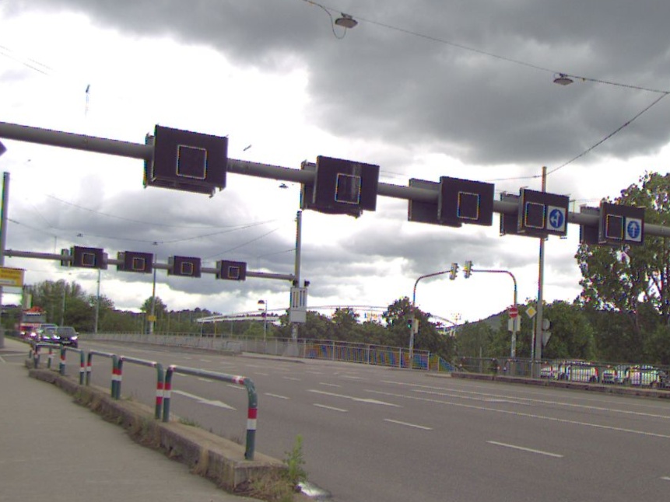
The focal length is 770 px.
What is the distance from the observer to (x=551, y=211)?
78.0 feet

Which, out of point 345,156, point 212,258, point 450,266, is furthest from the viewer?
point 212,258

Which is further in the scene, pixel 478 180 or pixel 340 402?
pixel 478 180

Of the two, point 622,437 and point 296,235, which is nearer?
point 622,437

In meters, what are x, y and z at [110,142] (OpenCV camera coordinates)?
(-5.28, -2.44, 18.40)

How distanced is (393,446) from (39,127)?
12246 millimetres

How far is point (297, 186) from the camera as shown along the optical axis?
69.1ft

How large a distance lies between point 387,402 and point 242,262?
38.7 meters

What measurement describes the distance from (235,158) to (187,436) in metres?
12.8

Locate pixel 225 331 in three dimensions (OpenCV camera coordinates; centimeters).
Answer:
(-962, 689, 6749)

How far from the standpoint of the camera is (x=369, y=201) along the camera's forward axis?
20.9 meters

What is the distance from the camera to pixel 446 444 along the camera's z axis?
30.8ft

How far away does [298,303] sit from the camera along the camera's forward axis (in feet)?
181

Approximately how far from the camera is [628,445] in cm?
966

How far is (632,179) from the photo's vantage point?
7659 centimetres

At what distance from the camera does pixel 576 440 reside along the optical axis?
33.7 ft

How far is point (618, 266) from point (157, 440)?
65.4 meters

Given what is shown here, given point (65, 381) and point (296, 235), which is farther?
point (296, 235)

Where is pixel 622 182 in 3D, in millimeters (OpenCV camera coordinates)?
(27418, -6271, 72951)

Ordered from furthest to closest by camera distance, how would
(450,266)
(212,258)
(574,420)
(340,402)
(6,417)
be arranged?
(212,258) > (450,266) > (340,402) > (574,420) > (6,417)

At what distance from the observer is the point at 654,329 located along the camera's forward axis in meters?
65.8

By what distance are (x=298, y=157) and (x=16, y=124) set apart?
23.3 feet

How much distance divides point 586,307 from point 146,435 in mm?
71967
